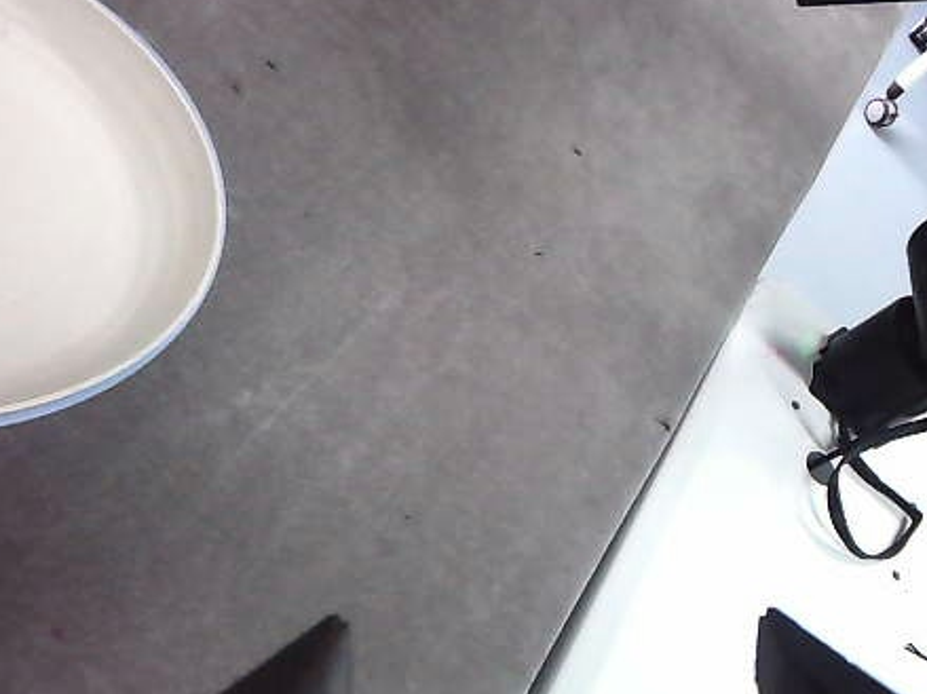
- If you cut the photo in half but wanted to keep the blue plate at [163, 336], which half would you keep, left or right?
- Left
- Where would the white plate at [13, 180] land, top or bottom, once the image is given a quarter-turn counterclockwise?
- Bottom
